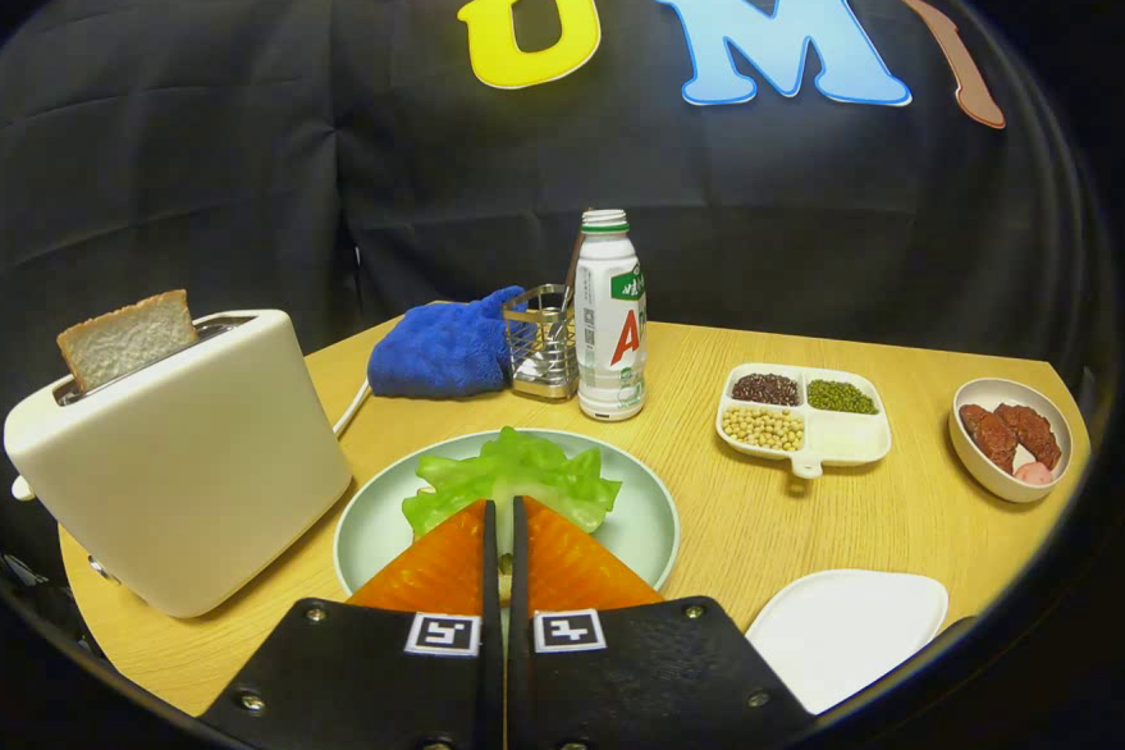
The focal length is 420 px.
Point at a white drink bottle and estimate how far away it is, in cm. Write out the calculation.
Position in the image: (609, 328)
Edge pixels: (572, 315), (645, 315)
Size in pixels = 645 − 572 = 73 px
Real size ≈ 6.2 cm
Depth = focal length × real size / size in pixels = 420 × 6.2 / 73 = 35.7 cm
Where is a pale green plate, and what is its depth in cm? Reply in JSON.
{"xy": [650, 527], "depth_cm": 21.3}
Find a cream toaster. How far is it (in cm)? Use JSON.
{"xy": [190, 462], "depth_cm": 17.0}
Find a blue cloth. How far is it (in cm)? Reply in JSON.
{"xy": [446, 350], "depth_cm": 46.4}
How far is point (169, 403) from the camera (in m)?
0.16
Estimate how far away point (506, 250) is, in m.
0.79
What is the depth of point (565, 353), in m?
0.41
